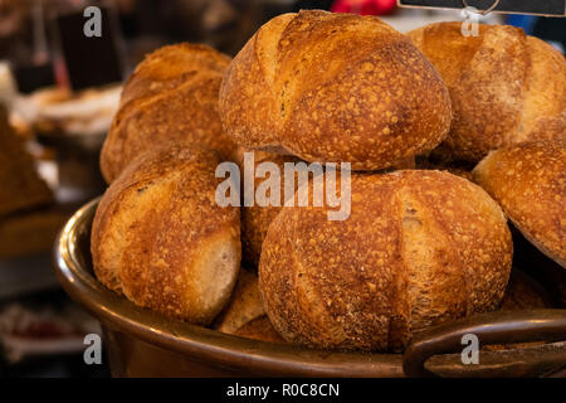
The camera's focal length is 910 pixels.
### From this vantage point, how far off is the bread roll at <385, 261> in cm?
Maybe 59.6 cm.

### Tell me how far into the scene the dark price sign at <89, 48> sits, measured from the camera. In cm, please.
124.3 cm or so.

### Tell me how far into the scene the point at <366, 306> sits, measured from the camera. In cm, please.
About 60.4 cm.

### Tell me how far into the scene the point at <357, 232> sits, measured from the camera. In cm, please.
Roughly 60.0 cm.

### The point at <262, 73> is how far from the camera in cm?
64.9 cm, roughly.

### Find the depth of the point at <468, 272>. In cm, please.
That's 60.4 cm.

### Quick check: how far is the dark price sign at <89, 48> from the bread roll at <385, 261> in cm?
Approximately 76.9 cm.

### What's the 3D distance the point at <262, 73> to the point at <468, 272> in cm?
roughly 20.1 cm

